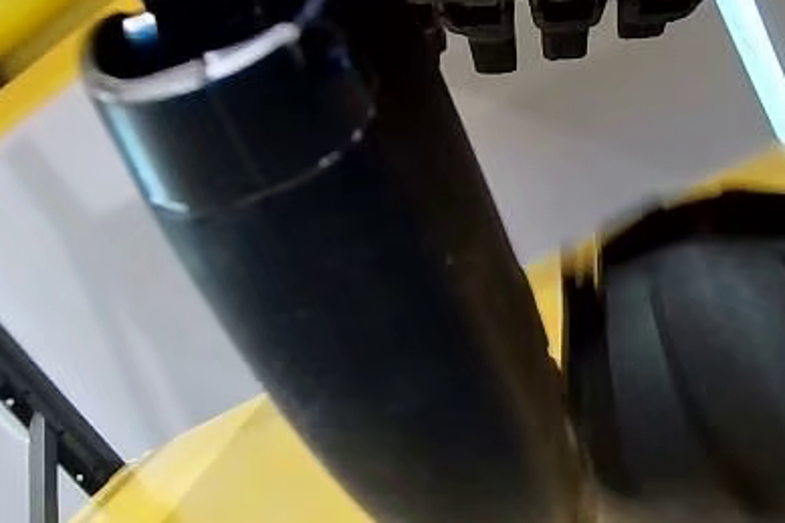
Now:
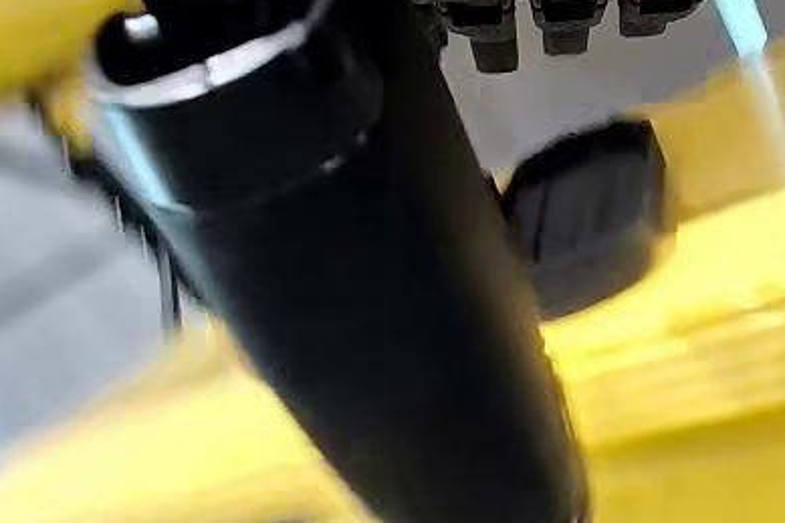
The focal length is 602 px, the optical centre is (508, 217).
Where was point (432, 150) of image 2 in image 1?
on the gripper
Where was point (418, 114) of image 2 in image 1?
on the gripper
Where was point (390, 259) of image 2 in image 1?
on the gripper
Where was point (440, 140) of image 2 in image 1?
on the gripper
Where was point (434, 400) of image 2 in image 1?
on the gripper
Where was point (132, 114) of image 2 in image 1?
on the gripper
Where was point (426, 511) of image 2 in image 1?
on the gripper
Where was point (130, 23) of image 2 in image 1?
on the gripper
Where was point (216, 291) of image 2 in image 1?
on the gripper
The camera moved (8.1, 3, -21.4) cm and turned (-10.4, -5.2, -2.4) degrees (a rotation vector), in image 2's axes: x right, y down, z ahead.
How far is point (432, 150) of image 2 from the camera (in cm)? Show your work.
Match in image 1: it moves with the camera, so can't triangulate
Estimated depth: about 6.7 cm
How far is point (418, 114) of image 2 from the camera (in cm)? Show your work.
Match in image 1: it moves with the camera, so can't triangulate
Estimated depth: about 6.5 cm
